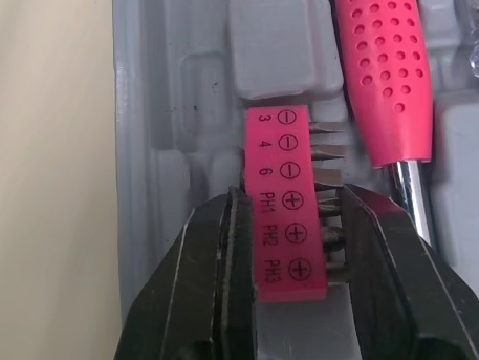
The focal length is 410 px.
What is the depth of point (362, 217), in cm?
8.4
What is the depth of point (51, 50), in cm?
13.0
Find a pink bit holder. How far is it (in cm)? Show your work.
Position in the image: (285, 209)
Opposite edges: (272, 106), (294, 301)
Size in pixels = √((294 - 272)² + (301 - 106)²) = 196 px
Real size ≈ 4.7 cm
Depth = focal length × real size / size in pixels = 410 × 4.7 / 196 = 9.8 cm
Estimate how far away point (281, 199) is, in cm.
9.9
